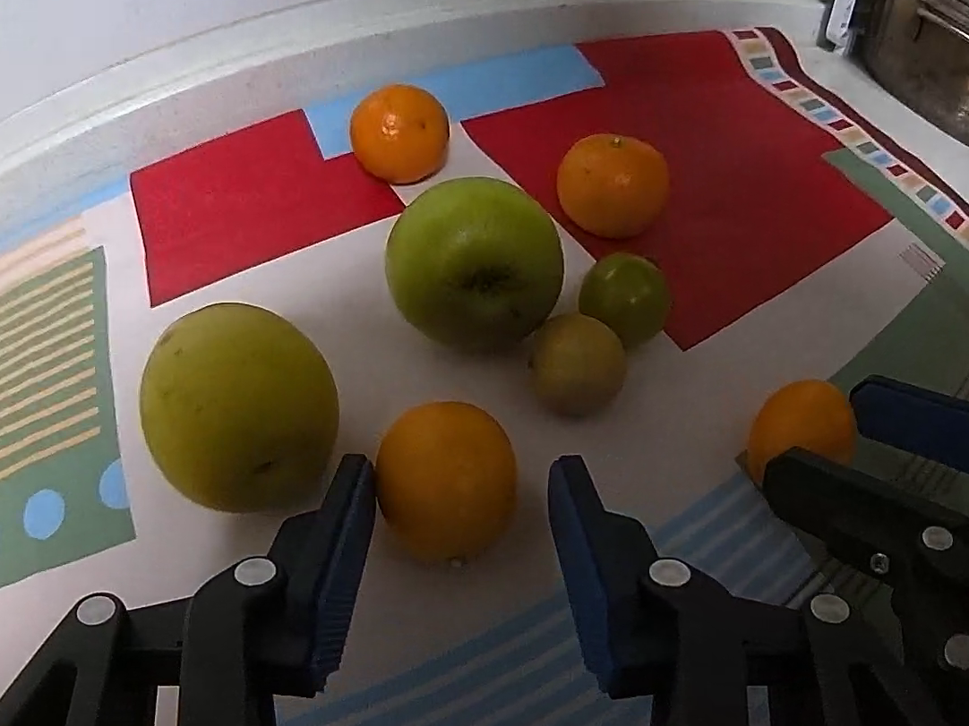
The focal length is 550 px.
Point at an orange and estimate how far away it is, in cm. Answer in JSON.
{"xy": [446, 479], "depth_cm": 11.0}
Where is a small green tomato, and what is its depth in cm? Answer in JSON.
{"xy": [622, 284], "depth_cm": 15.3}
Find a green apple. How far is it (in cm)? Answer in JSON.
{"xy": [475, 264], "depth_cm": 13.8}
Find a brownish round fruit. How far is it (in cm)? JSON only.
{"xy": [578, 364], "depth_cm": 13.8}
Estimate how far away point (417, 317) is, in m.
0.147
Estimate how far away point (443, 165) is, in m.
0.230
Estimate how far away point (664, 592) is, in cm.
7.2
